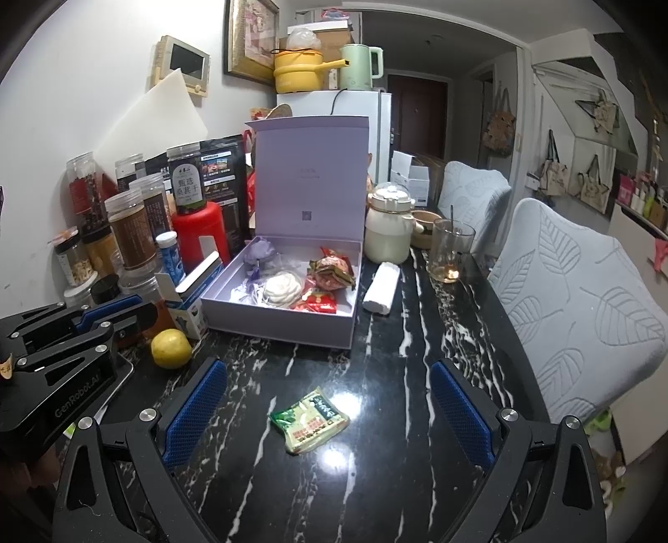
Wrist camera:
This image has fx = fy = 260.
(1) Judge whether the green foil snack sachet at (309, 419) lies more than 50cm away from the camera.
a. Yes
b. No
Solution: b.
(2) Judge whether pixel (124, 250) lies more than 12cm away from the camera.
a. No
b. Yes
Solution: b.
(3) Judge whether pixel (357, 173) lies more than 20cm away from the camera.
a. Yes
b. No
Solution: a.
